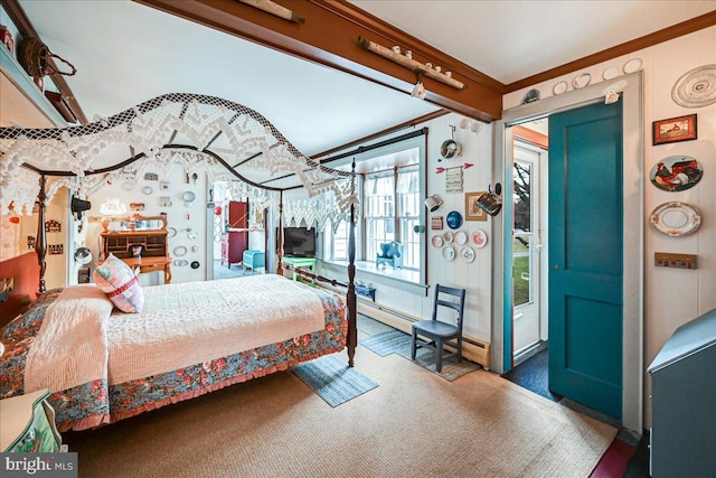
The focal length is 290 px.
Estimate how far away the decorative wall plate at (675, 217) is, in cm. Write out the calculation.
Endpoints: (649, 219), (702, 219)
Actual span: about 31.5 cm
Span in pixels = 702 - 649 = 53 px
Distance = focal length * actual span / span in pixels = 290 * 31.5 / 53 = 172.4 cm
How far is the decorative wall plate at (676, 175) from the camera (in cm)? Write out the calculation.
Endpoints: (649, 173), (703, 173)
Actual span: about 32.0 cm
Span in pixels = 703 - 649 = 54 px
Distance = focal length * actual span / span in pixels = 290 * 32.0 / 54 = 171.9 cm
